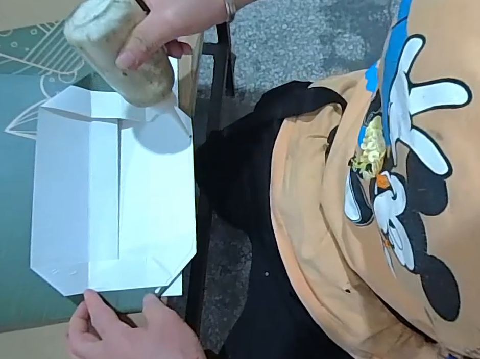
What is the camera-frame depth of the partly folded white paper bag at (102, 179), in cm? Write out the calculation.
Opposite edges: (111, 91), (111, 291)
Real span across the line of sight ≈ 21.3 cm
Span in the image = 291 − 91 = 200 px
Focal length ≈ 350 px
Depth = focal length × real span / span in the image = 350 × 21.3 / 200 = 37.3 cm
